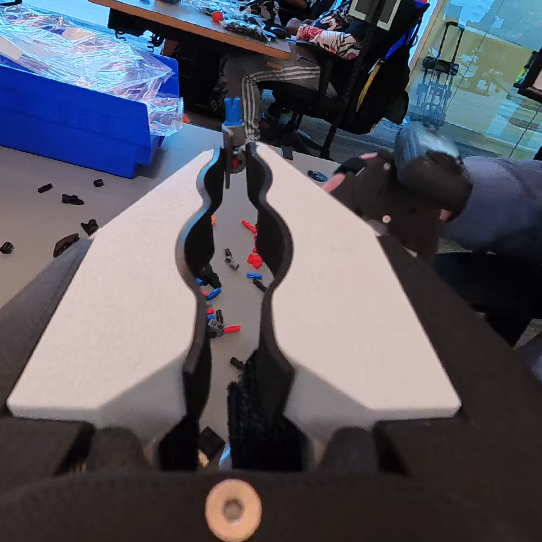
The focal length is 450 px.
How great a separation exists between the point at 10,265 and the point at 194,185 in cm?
32.5

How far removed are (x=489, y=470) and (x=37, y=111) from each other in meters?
0.525

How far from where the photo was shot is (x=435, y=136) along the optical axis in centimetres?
32.0

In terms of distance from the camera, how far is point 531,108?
375.3 centimetres

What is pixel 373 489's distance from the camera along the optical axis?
5.7 cm

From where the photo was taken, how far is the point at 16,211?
1.365 ft

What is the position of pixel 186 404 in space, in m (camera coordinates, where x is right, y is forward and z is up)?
(-0.014, 0.076, -0.020)

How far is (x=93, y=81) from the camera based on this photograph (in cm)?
46.2

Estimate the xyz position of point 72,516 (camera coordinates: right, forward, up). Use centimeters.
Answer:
(-2.2, 5.2, -2.6)

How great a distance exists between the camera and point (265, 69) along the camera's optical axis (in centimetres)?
192.0

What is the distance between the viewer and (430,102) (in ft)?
13.563

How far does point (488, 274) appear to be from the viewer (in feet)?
1.882

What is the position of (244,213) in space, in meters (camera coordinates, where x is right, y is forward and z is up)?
(-0.034, 0.545, 0.075)

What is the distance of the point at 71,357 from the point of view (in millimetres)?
71
